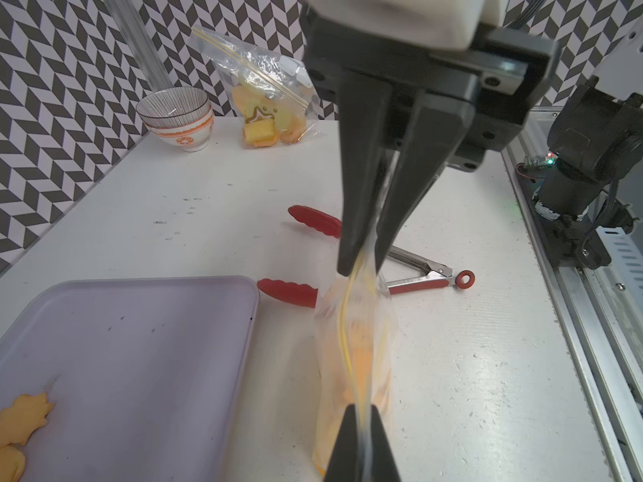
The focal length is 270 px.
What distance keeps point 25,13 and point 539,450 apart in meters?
0.81

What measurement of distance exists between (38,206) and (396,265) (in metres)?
0.55

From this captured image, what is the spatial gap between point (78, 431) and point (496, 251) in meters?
0.47

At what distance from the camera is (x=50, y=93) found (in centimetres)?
47.6

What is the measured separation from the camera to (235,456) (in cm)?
23.0

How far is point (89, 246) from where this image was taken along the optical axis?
1.325 feet

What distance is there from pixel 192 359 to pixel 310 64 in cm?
28.0

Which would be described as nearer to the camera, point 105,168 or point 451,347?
point 451,347

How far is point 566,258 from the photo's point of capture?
0.983 feet

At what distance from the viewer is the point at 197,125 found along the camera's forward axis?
506 mm

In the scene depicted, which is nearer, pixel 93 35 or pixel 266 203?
pixel 266 203

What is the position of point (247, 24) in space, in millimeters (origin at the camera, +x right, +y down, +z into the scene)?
(-144, -403, 568)

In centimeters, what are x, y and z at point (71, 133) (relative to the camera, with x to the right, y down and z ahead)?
(-42.0, -17.0, 50.2)

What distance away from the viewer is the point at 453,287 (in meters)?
0.30

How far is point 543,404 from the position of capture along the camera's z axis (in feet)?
0.73

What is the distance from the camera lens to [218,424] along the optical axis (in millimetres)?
245

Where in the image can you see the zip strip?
[344, 329]
